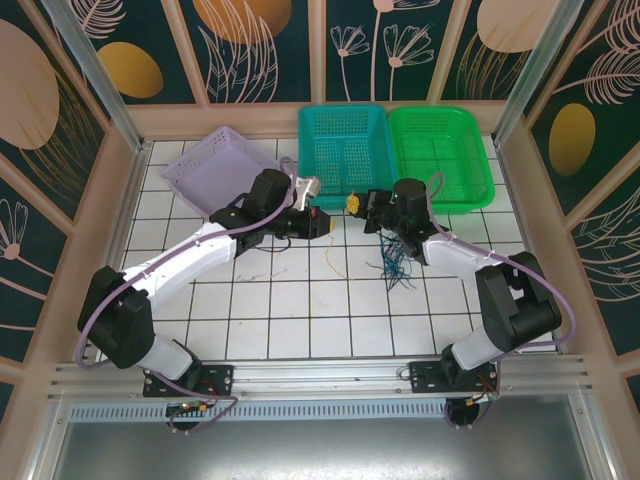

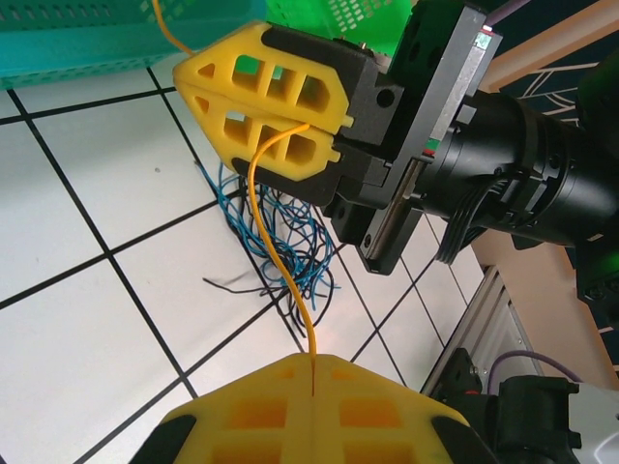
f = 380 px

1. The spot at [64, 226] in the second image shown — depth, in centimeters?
~24.2 cm
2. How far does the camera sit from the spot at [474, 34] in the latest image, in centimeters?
~11.2 cm
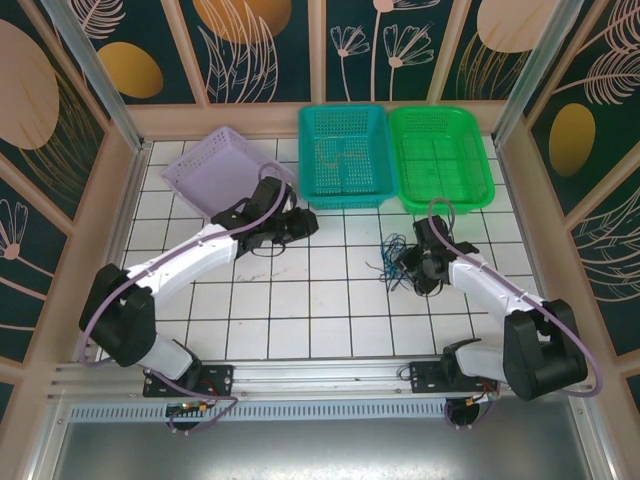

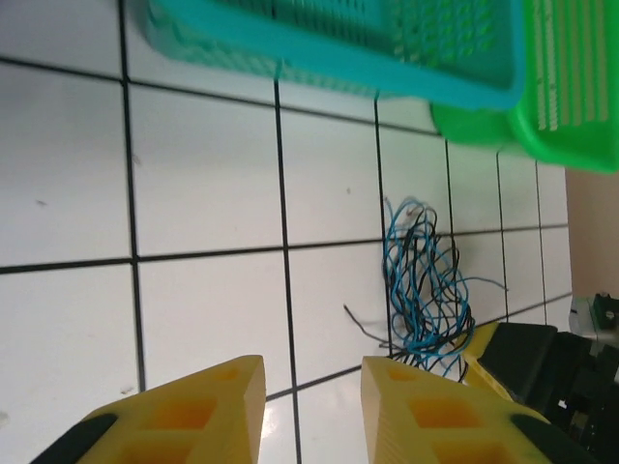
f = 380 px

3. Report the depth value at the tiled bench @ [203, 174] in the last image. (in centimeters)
~23.6 cm
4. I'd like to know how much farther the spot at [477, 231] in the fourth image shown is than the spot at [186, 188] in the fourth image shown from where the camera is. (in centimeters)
~18.4 cm
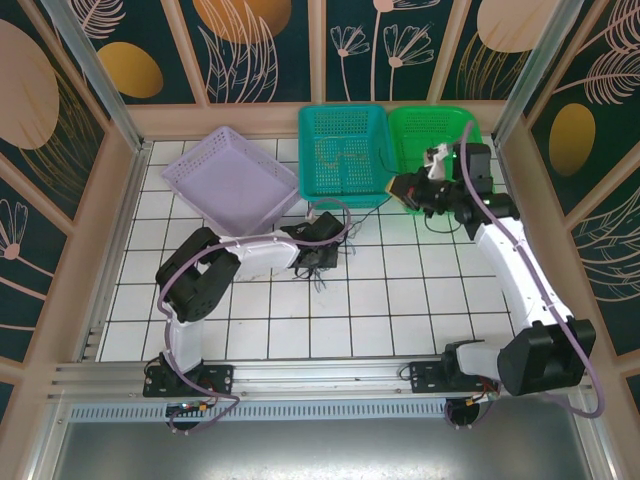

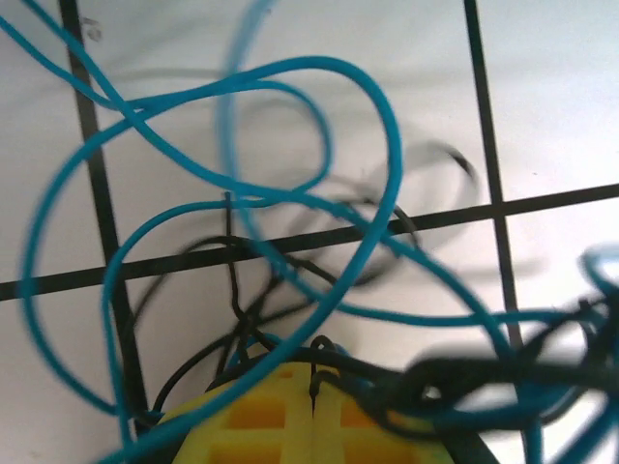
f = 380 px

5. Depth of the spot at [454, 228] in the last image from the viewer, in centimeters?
~10.2 cm
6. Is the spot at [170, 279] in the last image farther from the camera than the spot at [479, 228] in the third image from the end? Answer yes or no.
No
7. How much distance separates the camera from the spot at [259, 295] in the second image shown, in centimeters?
~32.8 cm
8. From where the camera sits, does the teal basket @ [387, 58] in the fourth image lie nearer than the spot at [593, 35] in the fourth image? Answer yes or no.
Yes
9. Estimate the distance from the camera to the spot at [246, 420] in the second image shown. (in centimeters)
~7.1 cm
